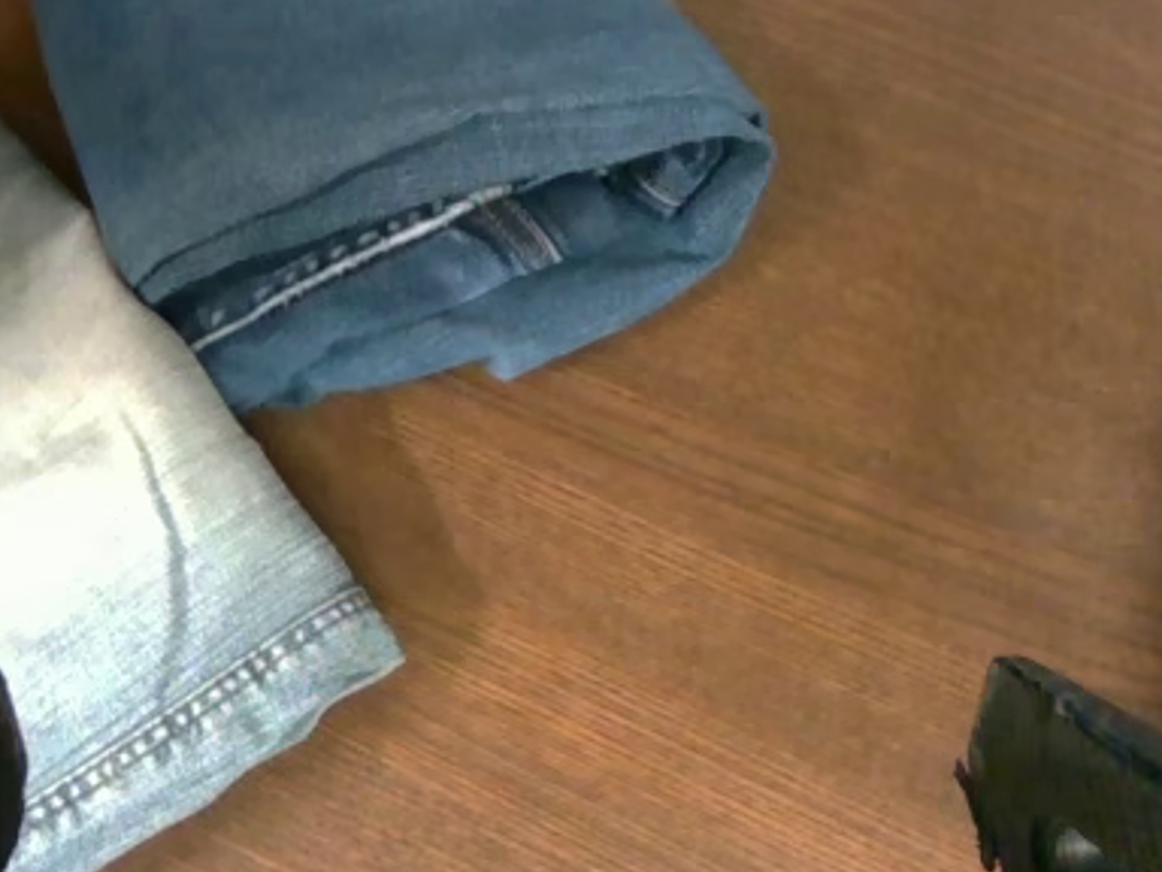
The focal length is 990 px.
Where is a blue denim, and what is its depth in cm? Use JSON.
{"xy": [419, 128], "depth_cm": 26.8}
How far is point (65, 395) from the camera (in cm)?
26.6
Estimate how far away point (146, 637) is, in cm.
24.4
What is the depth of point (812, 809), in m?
0.265
